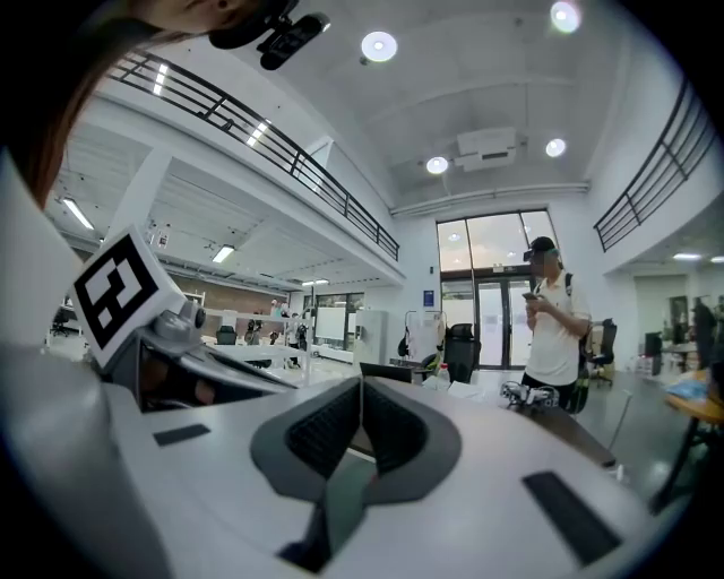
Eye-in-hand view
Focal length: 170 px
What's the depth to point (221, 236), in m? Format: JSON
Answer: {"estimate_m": 2.53}
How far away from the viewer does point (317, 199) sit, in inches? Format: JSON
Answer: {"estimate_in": 81}
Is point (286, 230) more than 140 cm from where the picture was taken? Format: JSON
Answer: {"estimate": true}
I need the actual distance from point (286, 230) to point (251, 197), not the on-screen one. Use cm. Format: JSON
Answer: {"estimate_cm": 113}
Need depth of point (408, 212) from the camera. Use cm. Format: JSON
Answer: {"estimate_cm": 484}
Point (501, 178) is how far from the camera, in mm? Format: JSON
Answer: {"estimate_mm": 3347}
